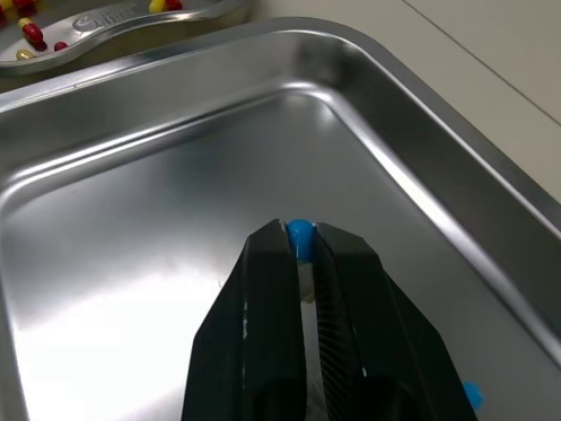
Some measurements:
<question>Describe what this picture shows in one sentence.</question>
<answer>A black gripper holds a small blue-ended object over a shiny metal tray, with red and yellow capsules in another metal container at the top left.</answer>
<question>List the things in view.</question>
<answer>Black gripper, metal tray, second metal container, red and yellow capsules, small blue objects, pale surface</answer>
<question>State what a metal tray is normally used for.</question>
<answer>Holding or carrying items</answer>
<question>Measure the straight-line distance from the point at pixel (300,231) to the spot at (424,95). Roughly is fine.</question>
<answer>~127 mm.</answer>
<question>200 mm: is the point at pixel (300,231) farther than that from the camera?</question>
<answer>No.</answer>
